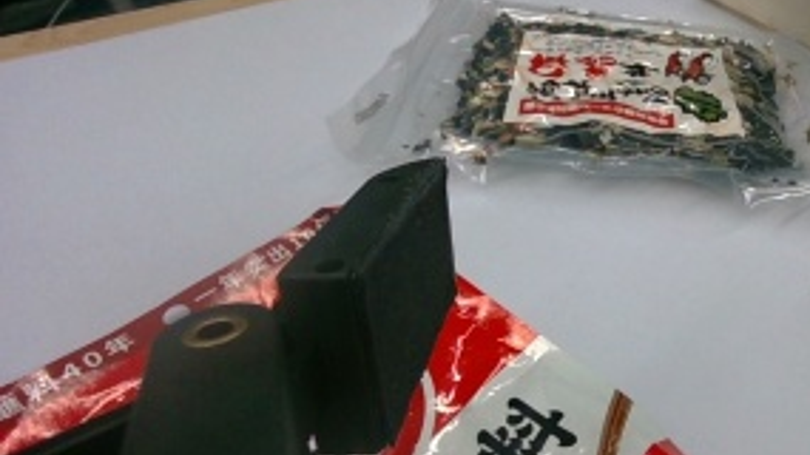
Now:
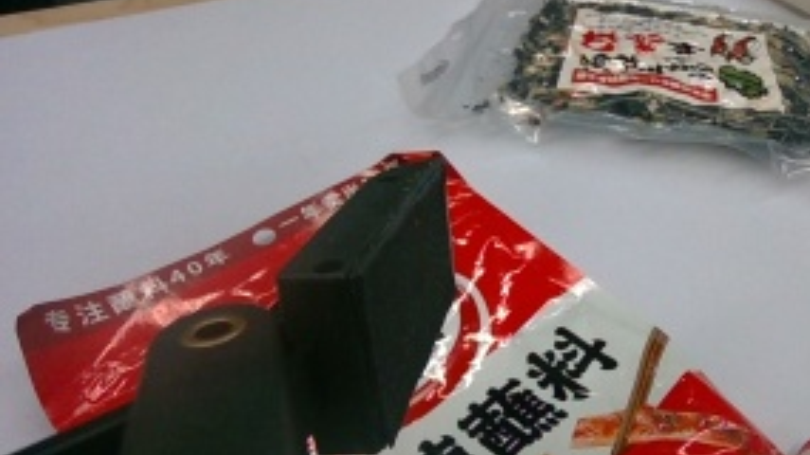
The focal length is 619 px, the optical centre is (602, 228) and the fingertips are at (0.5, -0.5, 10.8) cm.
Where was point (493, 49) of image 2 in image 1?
[434, 80]
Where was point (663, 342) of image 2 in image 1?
[626, 408]
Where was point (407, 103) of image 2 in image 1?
[340, 147]
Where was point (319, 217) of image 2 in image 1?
[241, 284]
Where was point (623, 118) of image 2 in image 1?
[576, 151]
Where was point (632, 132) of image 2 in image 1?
[585, 167]
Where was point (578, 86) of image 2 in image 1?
[526, 118]
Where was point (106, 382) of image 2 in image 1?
out of view
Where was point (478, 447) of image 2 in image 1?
out of view
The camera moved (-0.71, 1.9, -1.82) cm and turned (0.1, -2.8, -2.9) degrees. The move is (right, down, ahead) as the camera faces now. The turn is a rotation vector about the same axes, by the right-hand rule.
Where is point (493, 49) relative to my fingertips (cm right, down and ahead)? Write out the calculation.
In image 1: (434, 80)
Lens distortion: small
With the camera's turn undone = (434, 80) rotated by (-0.1, 2.8, 2.9) degrees = (474, 75)
Shift in y = 75 - 49 = 26 px
Pixels from centre = 75 - 228 = -153 px
Depth = (focal length * move down - pixels from centre * move ahead) / shift = (619 * 1.9 - (-153) * (-1.82)) / 26 = (1176.1 - 278.46) / 26 = 897.64 / 26 = 34.5 cm
Right of the camera = (x - centre x) * depth / focal length = (493 - 602) * 34.5 / 619 = -6.1 cm
Down from the camera = (y - centre y) * depth / focal length = (49 - 228) * 34.5 / 619 = -10.0 cm
From the fingertips = (right, down, depth) - fingertips = (-6.1, -10.0, 34.5) - (0.5, -0.5, 10.8) = (-6.6, -9.5, 23.7) cm
If I closed now, would that point be between the fingertips? no
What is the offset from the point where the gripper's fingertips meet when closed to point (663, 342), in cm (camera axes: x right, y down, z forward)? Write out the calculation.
In image 1: (626, 408)
Lens distortion: small
With the camera's turn undone = (626, 408) rotated by (-0.1, 2.8, 2.9) degrees = (647, 411)
Shift in y = 411 - 342 = 69 px
Pixels from centre = 411 - 228 = 183 px
Depth = (focal length * move down - pixels from centre * move ahead) / shift = (619 * 1.9 - 183 * (-1.82)) / 69 = (1176.1 - (-333.06)) / 69 = 1509.16 / 69 = 21.9 cm
Right of the camera = (x - centre x) * depth / focal length = (663 - 602) * 21.9 / 619 = 2.2 cm
Down from the camera = (y - centre y) * depth / focal length = (342 - 228) * 21.9 / 619 = 4.0 cm
From the fingertips = (right, down, depth) - fingertips = (2.2, 4.0, 21.9) - (0.5, -0.5, 10.8) = (1.7, 4.5, 11.1) cm
If I closed now, would that point be between the fingertips? no
